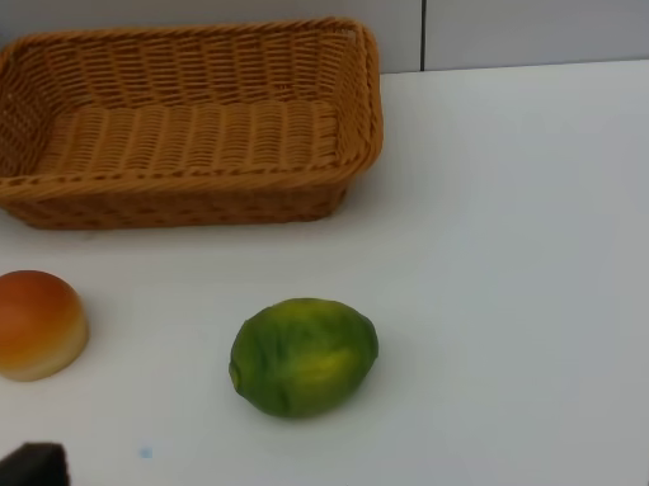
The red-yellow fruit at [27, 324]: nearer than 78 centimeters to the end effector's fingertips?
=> Yes.
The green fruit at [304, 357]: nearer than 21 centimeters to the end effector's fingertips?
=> No.
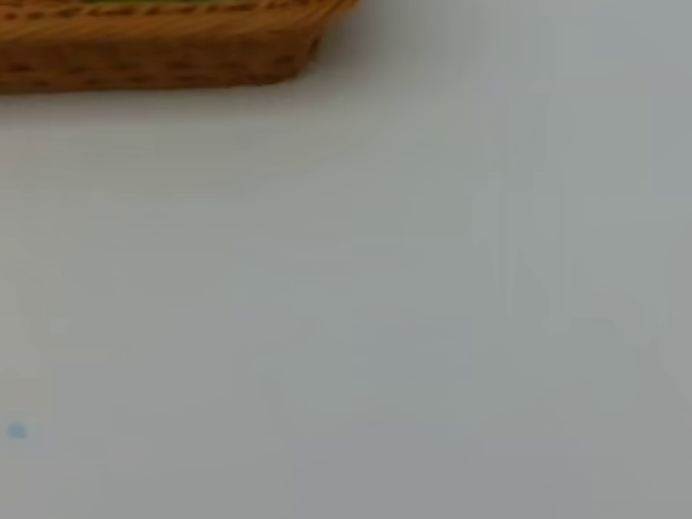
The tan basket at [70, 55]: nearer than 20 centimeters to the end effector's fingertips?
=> No.
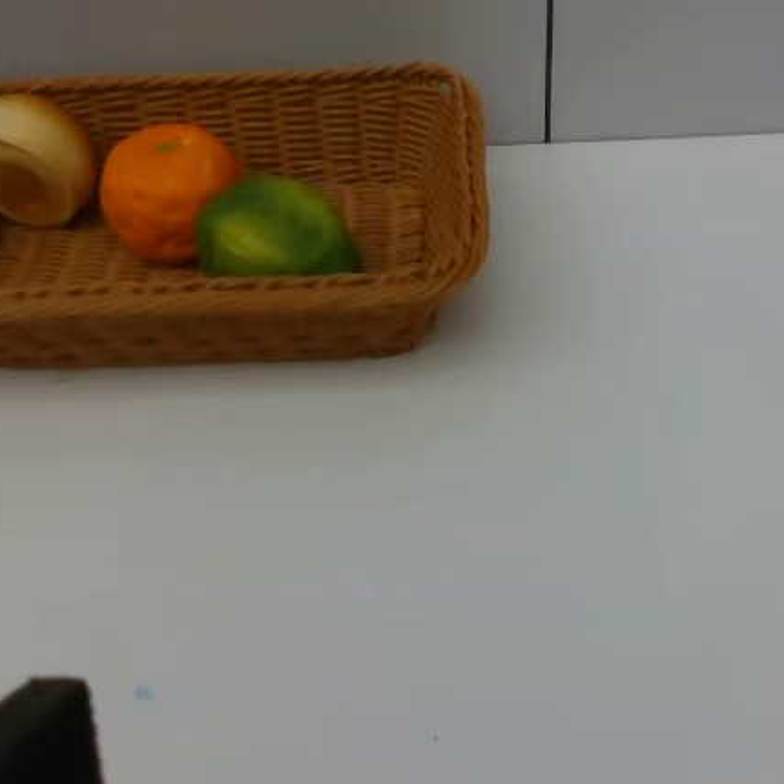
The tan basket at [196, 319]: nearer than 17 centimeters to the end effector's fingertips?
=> No.
